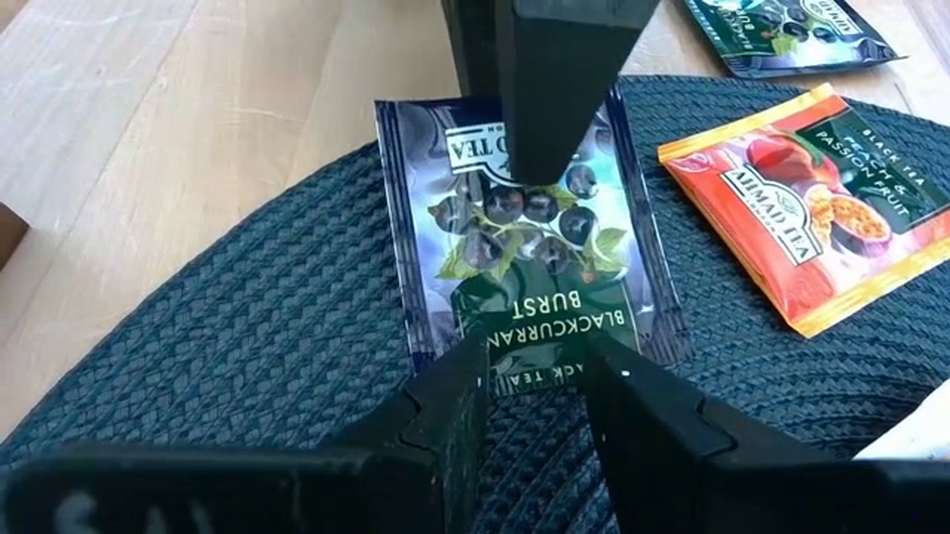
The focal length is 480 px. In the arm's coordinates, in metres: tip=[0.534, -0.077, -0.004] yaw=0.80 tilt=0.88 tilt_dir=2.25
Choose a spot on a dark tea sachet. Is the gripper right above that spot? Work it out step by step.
Dark tea sachet: pixel (532, 264)
Going straight down, the gripper lands at: (523, 355)
Offset right in the image ≈ 0.000 m
Offset up in the image ≈ 0.017 m
Image right, in the arm's axes = (cos(yaw), sin(yaw)) = (cos(0.80), sin(0.80)) = (0.697, 0.717)
Image up, in the arm's axes = (-sin(yaw), cos(yaw)) = (-0.717, 0.697)
Move = offset right · image right + offset up · image up = 0.000 · (0.697, 0.717) + 0.017 · (-0.717, 0.697) = (-0.012, 0.012) m
New position = tip + move = (0.534, -0.077) + (-0.012, 0.012) = (0.522, -0.065) m
Distance to move = √((-0.012)² + 0.012²) = 0.017 m
Lined up (within 0.02 m)? 0.017 < 0.02, so yes
